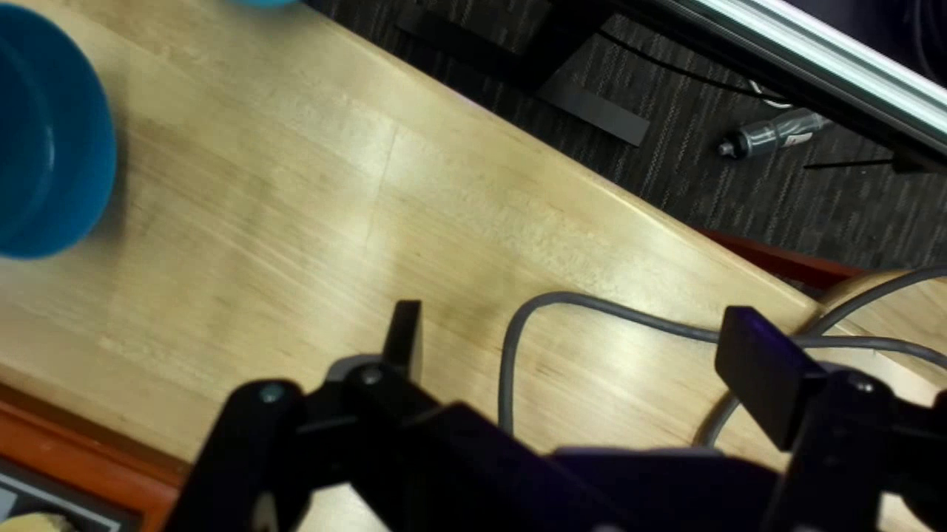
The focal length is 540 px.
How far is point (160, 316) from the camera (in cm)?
25.5
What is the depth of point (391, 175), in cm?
25.4
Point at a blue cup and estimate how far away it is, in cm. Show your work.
Position in the image: (92, 148)
Endpoints: (58, 27), (58, 252)
Span in pixels = 252 − 27 = 225 px
Physical span ≈ 8.5 cm
Distance from the camera = focal length × physical span / span in pixels = 540 × 8.5 / 225 = 20.4 cm
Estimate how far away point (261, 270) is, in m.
0.256
